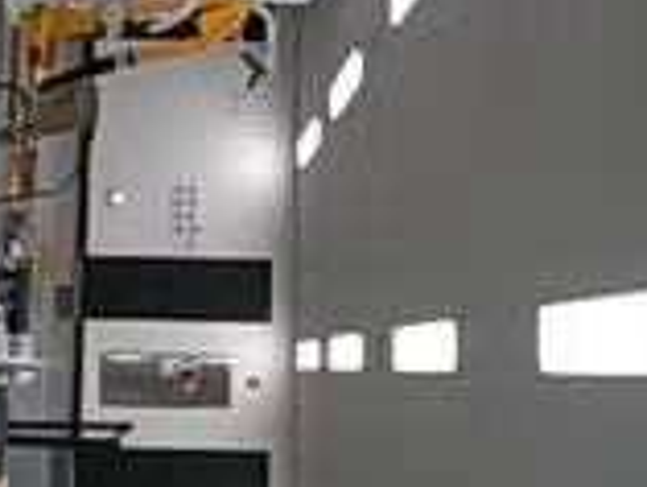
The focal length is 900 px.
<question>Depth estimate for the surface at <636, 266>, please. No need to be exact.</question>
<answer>321 cm</answer>
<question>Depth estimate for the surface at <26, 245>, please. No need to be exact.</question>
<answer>551 cm</answer>
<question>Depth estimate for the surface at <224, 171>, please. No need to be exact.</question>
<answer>842 cm</answer>
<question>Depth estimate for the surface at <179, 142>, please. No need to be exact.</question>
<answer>831 cm</answer>
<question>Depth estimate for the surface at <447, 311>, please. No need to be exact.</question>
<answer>509 cm</answer>
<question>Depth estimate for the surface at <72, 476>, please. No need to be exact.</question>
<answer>820 cm</answer>
